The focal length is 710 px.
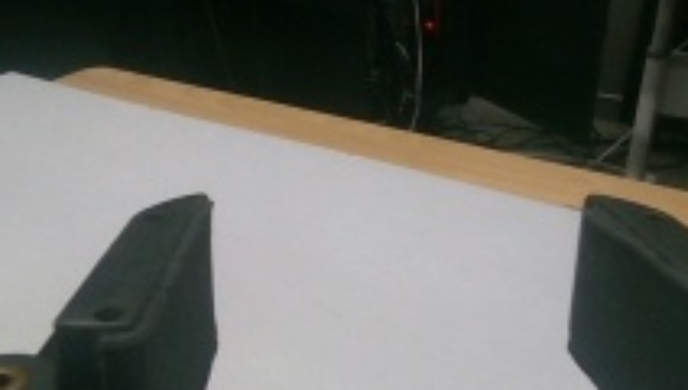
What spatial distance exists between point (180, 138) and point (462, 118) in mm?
1860

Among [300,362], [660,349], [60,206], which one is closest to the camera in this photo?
[660,349]

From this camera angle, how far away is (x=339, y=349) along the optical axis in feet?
1.049

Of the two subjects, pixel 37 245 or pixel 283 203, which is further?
pixel 283 203

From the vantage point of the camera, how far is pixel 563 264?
38.1 cm

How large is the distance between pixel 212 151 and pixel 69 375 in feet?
1.517

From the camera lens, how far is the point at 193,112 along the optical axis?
0.647 meters

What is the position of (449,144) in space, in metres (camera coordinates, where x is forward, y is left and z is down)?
(0.566, -0.083, -0.040)

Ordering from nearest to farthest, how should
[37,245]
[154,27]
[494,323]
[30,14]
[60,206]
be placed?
[494,323], [37,245], [60,206], [30,14], [154,27]

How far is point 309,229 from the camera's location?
0.415 m

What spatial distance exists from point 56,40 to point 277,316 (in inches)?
35.43

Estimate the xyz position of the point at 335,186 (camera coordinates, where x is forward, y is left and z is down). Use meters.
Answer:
(0.464, 0.006, -0.005)

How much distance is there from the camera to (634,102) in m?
2.126

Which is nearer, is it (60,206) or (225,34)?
(60,206)

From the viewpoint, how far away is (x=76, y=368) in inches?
2.58

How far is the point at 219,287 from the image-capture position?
0.363m

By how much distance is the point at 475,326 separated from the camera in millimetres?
334

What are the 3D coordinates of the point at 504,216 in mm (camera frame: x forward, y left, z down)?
(430, -97, 13)

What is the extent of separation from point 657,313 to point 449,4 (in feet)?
7.225

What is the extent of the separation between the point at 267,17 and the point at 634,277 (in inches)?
66.82

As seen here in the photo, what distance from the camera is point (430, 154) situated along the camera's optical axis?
0.553 metres

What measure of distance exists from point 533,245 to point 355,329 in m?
0.126

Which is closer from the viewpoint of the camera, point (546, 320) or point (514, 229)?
point (546, 320)
